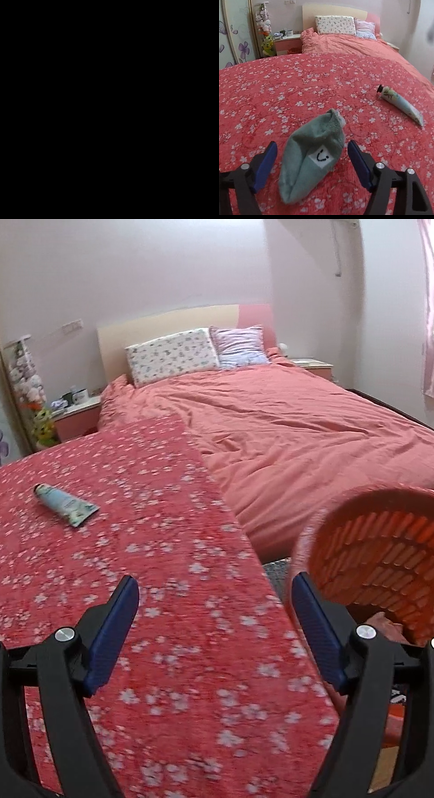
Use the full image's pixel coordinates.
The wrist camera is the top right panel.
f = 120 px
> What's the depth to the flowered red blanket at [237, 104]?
about 16.6 cm
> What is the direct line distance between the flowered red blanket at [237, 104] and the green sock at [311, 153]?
about 16.3 cm
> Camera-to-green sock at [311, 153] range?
about 11.1 cm
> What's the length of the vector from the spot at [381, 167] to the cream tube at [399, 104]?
about 15.0 cm
